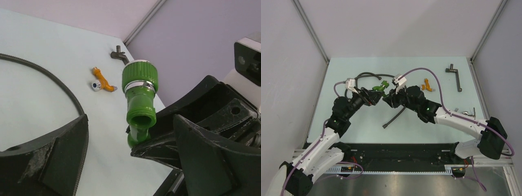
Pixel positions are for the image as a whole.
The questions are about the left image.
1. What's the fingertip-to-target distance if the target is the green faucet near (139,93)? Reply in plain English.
Around 2.5 centimeters to the green faucet near (139,93).
